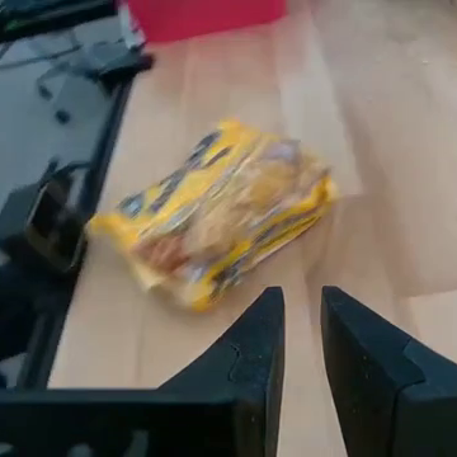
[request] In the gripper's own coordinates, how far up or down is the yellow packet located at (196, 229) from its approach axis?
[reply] Move 2.2 centimeters down.
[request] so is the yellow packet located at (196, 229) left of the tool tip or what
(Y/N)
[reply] Y
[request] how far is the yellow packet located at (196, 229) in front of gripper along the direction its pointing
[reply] Close to 11.7 centimeters.
